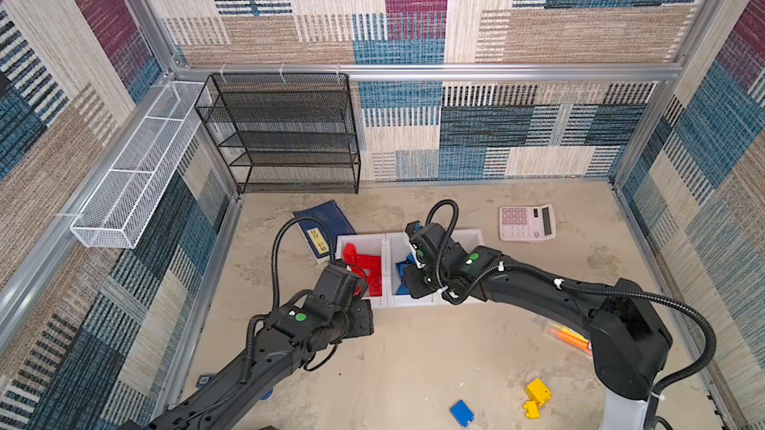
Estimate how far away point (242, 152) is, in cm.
112.9
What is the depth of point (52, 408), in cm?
63.6
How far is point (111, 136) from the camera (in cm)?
76.9
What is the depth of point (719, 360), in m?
0.883
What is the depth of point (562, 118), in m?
1.107
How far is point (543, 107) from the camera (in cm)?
108.4
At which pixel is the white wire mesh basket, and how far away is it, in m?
(114, 216), 0.710 m
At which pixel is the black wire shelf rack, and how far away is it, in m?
(277, 132), 1.114 m
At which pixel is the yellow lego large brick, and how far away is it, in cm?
(541, 394), 81.5 cm
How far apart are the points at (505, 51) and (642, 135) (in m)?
0.477
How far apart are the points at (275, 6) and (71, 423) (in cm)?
85.8
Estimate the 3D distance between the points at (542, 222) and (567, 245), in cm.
9.2
